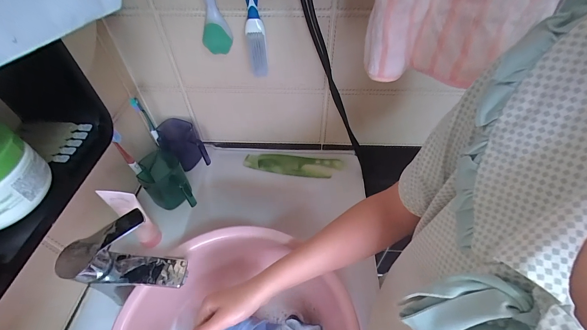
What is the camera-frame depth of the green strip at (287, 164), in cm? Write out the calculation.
Edge pixels: (244, 160), (340, 169)
Physical size parallel to the image plane ~ 23.8 cm
Size in pixels = sqrt((340 - 244)**2 + (169 - 160)**2) = 96 px
Focal length ~ 270 px
Depth = focal length * physical size / size in pixels = 270 * 23.8 / 96 = 66.9 cm
